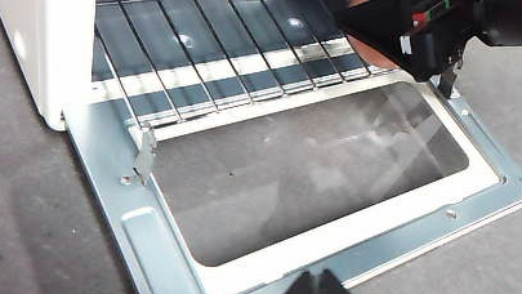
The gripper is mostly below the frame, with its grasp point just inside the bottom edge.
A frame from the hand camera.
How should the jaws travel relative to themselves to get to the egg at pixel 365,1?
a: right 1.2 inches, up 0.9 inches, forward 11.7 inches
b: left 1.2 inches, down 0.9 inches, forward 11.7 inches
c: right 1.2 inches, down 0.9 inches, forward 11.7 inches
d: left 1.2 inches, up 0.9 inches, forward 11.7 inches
a

